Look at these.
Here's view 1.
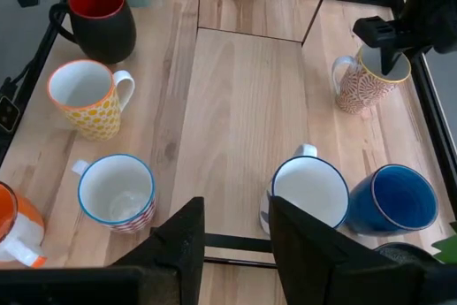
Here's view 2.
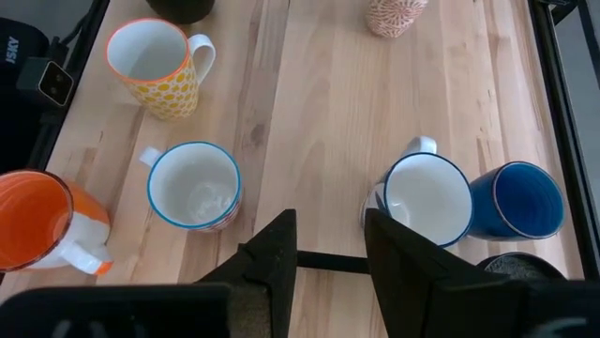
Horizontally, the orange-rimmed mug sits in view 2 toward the left.
